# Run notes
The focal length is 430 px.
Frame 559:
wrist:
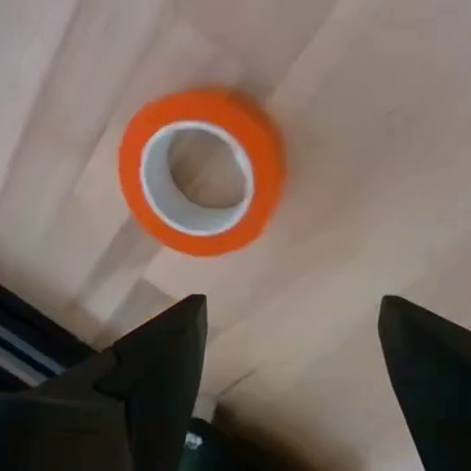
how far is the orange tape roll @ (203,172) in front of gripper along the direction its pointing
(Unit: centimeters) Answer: 7.8 centimeters
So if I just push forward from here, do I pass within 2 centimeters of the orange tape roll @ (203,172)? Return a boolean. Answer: False
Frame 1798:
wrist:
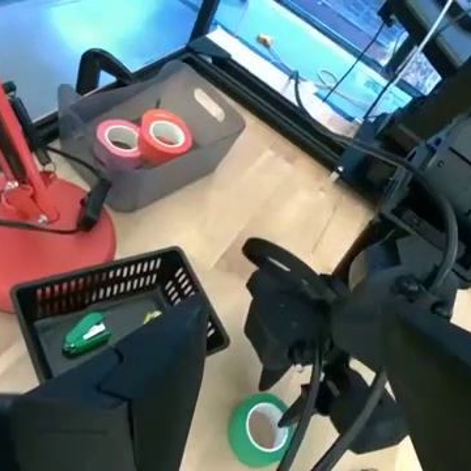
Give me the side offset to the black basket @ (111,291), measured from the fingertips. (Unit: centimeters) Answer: Left 14.6 centimeters
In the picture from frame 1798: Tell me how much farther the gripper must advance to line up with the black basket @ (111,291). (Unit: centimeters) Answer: 26.8 centimeters
